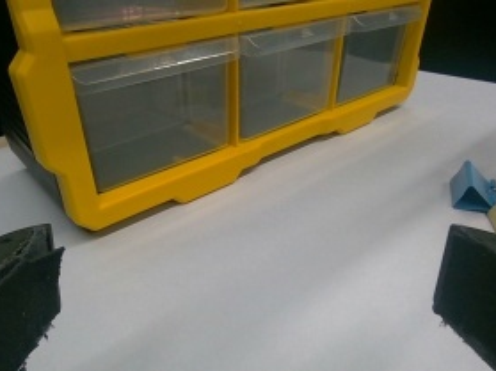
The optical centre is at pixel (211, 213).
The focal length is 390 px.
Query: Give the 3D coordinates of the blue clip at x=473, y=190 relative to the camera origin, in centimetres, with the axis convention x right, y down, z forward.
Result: 18.0, -1.5, 26.2
